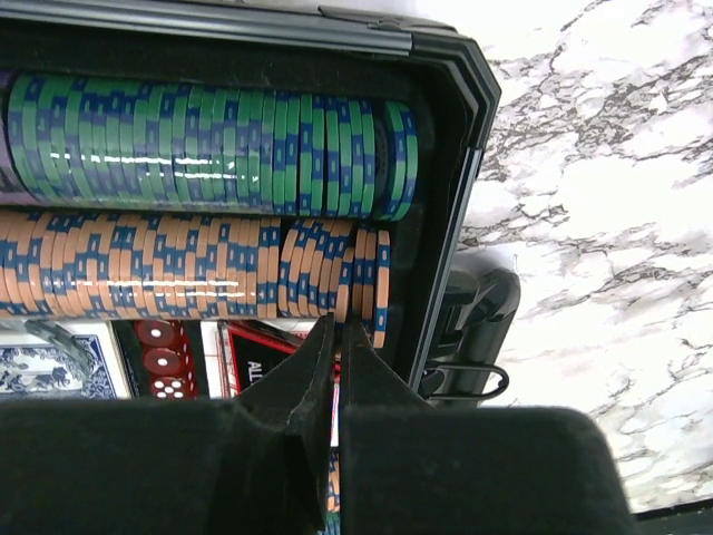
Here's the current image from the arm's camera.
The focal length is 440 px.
Input: pixel x=349, y=280 further than 3 in from cam
Output: yes
Input: How far does pixel x=41, y=120 lie from the point of view of this shot?
Output: about 4.4 in
Input: Please give distance of pixel x=413, y=282 from pixel x=37, y=294.
Output: about 4.9 in
Input: In three-dimensional space, how far apart are pixel x=558, y=171 and pixel x=17, y=215?
Output: about 8.1 in
Input: Estimate the camera's range to pixel x=413, y=282.
Output: about 6.3 in
Input: pixel x=37, y=294 further than 11 in from cam
Output: no
